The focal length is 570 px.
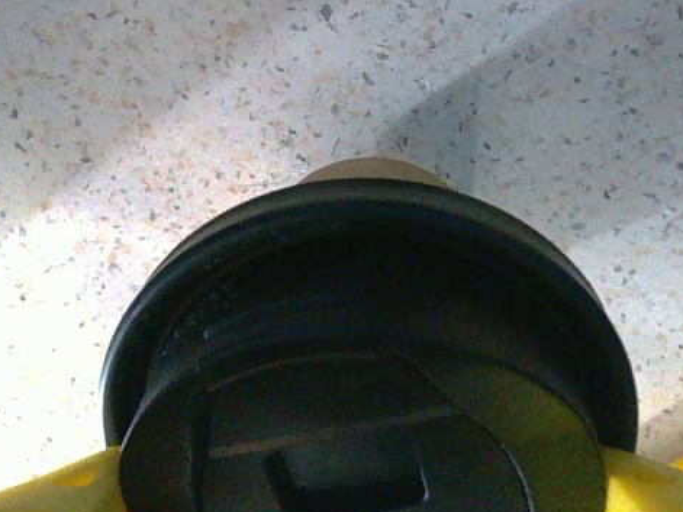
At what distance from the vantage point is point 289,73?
0.17 meters

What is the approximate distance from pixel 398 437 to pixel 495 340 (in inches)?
0.72

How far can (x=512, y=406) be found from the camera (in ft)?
0.23

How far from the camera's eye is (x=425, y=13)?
15.7 centimetres

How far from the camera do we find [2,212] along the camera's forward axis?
18.9cm

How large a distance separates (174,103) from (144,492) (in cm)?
12.2

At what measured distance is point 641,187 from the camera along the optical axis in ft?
0.56

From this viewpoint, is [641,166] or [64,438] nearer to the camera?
[641,166]

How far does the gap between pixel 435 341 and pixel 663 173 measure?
0.14m

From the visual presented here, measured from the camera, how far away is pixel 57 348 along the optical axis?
20.7cm

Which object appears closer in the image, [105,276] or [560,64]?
[560,64]

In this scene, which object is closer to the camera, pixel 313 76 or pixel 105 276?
pixel 313 76

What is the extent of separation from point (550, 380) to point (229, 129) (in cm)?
13.0

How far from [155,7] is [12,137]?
63 millimetres

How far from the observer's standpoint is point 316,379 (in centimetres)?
7.1

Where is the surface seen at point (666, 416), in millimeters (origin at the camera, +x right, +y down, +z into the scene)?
(117, 58, 198)

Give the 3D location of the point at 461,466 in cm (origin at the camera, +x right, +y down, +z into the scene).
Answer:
(1.6, 2.8, 7.5)

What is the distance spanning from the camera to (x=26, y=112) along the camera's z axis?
0.18 metres

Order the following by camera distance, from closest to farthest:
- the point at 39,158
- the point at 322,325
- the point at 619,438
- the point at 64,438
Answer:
the point at 322,325
the point at 619,438
the point at 39,158
the point at 64,438

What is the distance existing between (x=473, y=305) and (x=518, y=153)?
0.11 metres

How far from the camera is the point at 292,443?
7.6 cm

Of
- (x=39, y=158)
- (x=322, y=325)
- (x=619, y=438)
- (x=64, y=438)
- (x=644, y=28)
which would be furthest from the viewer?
(x=64, y=438)

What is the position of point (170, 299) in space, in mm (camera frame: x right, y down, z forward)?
(-25, 6, 84)
